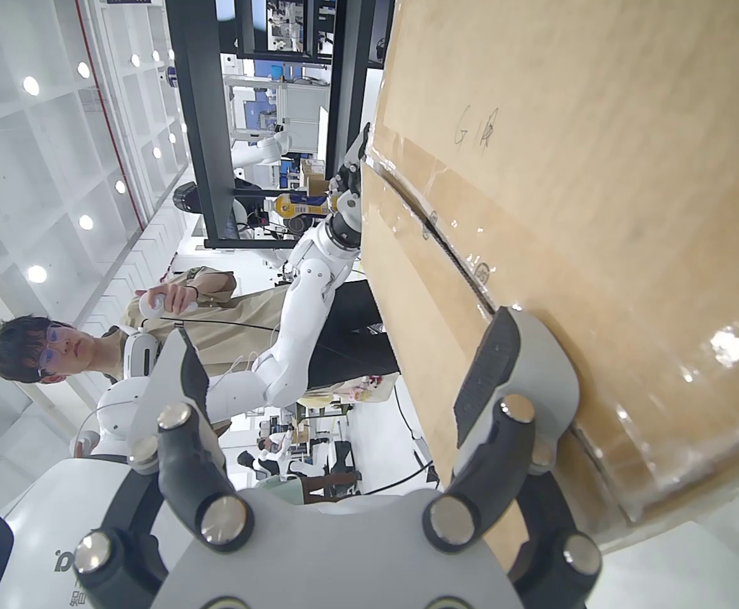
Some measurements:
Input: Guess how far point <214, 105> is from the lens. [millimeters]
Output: 647 millimeters.
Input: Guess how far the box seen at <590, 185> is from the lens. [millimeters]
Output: 80 millimeters.
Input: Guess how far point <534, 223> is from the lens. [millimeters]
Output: 99 millimeters.
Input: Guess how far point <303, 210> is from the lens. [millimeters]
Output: 743 millimeters.
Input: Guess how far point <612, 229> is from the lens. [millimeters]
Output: 75 millimeters.
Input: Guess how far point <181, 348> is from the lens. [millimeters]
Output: 98 millimeters.
